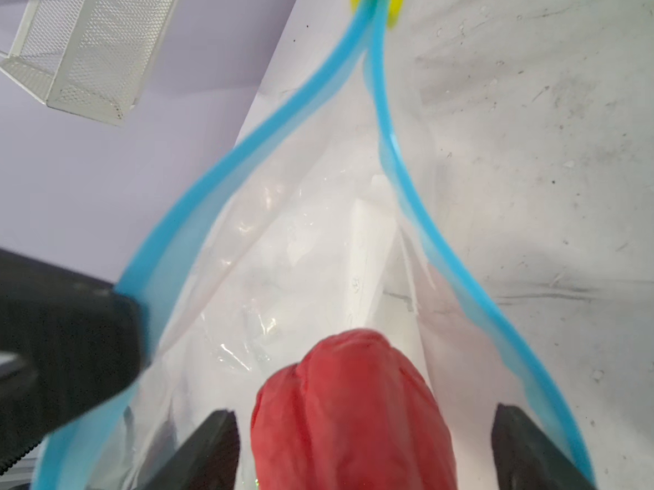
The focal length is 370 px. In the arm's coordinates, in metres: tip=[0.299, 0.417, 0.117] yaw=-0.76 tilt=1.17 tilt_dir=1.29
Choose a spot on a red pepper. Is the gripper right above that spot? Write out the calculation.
Red pepper: at (354, 443)
Where the gripper would land: (356, 426)
Error right in the image ≈ 0.010 m
Error up in the image ≈ -0.003 m
Image right, in the arm's axes = (cos(yaw), sin(yaw)) = (cos(-0.76), sin(-0.76)) = (0.725, -0.689)
Image up, in the arm's axes = (-sin(yaw), cos(yaw)) = (0.689, 0.725)
Move = error right × image right + error up × image up = 0.010 × (0.725, -0.689) + (-0.003) × (0.689, 0.725) = (0.005, -0.009) m
Goal = tip + move = (0.299, 0.417) + (0.005, -0.009) = (0.304, 0.408) m
Length of the move = √(0.005² + (-0.009)²) = 0.010 m
Lined up (within 0.02 m)? 0.010 < 0.02, so yes
